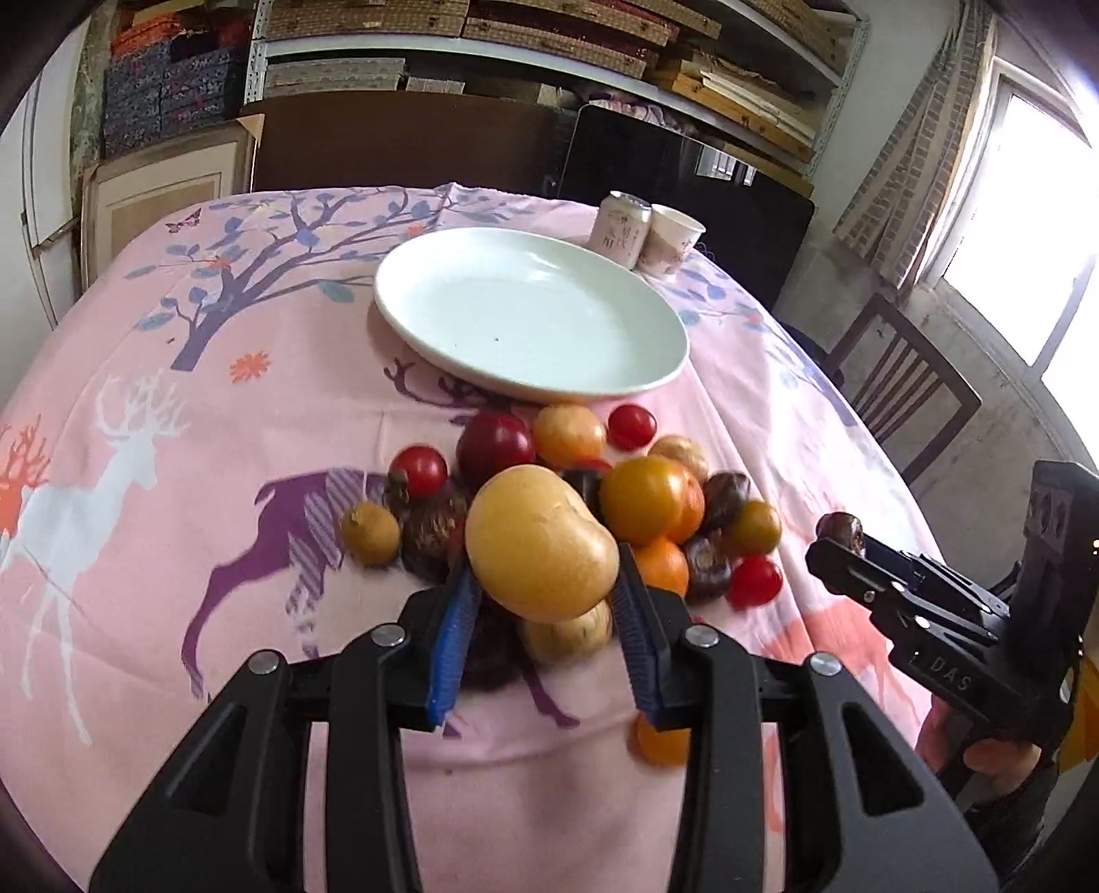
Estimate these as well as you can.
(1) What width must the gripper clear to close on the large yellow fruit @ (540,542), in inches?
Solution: 1.6 inches
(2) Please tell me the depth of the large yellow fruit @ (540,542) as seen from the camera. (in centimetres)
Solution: 9.6 centimetres
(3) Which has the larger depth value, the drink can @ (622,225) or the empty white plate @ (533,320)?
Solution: The drink can
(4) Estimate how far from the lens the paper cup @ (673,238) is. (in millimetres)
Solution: 449 millimetres
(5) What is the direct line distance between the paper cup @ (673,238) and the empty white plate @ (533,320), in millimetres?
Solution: 248 millimetres
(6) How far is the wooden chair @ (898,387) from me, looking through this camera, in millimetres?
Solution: 685 millimetres
